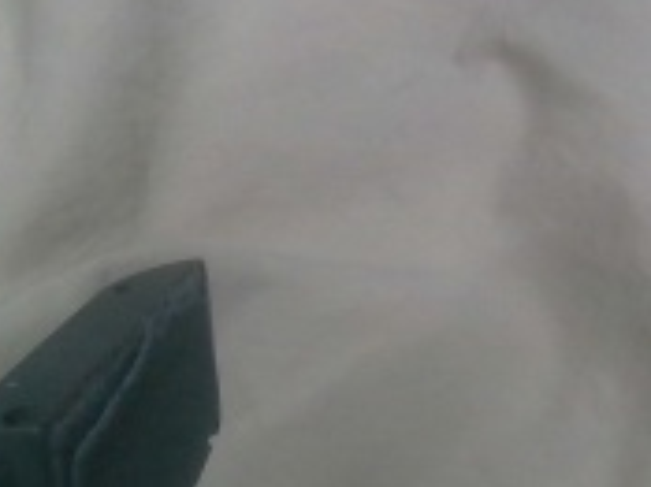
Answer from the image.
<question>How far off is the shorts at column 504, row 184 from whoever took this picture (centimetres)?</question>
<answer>20 cm</answer>
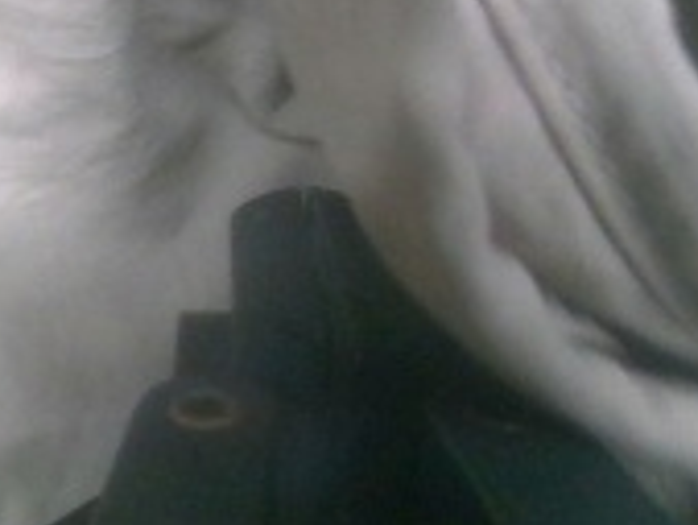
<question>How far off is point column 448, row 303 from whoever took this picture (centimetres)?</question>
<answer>9 cm</answer>
